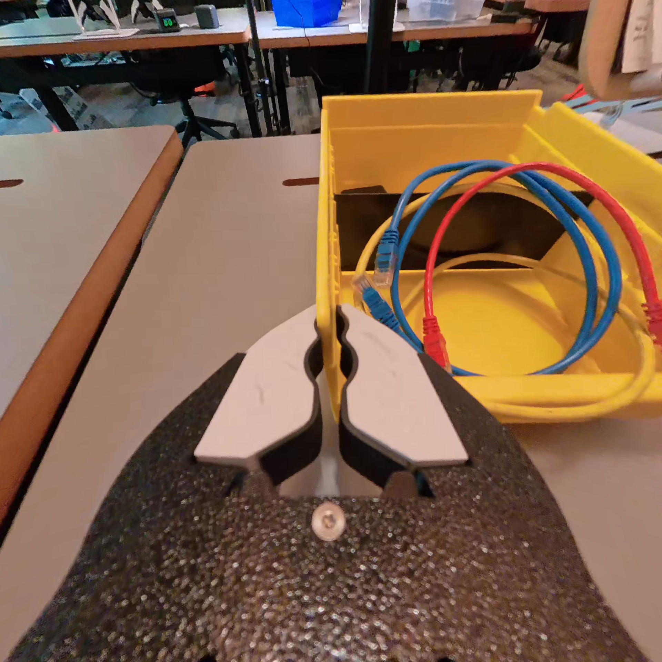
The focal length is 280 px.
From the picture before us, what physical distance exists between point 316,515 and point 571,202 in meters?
0.232

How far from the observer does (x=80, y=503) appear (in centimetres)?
16.0

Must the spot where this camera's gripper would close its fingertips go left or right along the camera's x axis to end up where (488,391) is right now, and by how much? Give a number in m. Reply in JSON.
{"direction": "right", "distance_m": 0.075}

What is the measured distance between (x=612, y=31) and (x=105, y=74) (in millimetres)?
1782

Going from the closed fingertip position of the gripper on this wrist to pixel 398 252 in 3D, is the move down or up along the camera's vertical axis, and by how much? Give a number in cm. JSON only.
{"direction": "up", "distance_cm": 4.2}

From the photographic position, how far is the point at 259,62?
1.144 metres

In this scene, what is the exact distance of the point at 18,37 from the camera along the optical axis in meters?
1.155

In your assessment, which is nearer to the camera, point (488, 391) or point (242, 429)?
point (242, 429)

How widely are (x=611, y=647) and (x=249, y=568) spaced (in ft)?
0.175

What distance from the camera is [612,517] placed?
15.1cm

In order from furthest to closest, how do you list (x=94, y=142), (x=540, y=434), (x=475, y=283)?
(x=94, y=142) > (x=475, y=283) > (x=540, y=434)

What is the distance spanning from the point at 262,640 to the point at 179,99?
2.646m

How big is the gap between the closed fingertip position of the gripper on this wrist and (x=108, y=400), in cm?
17.7

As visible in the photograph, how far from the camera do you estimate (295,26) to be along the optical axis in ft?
4.097

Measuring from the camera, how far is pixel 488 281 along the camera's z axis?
250 millimetres

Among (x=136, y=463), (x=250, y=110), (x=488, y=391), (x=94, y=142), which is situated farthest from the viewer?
(x=250, y=110)

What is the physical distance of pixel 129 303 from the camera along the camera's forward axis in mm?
253

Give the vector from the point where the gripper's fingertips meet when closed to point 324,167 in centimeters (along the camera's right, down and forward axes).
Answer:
(-0.4, -9.8, 4.0)

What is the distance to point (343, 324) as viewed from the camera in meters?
0.114

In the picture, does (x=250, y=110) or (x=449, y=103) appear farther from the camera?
(x=250, y=110)

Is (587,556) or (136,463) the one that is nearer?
(136,463)

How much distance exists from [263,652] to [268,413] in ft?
0.141

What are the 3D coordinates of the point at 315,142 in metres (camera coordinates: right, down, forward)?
(-0.026, -0.313, 0.461)

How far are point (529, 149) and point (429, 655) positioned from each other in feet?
1.217

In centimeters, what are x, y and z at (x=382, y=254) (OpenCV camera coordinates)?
(3.4, -5.0, 18.2)

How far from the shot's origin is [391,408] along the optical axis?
75 millimetres

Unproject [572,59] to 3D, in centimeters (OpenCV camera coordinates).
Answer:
(297.0, -333.9, 341.5)
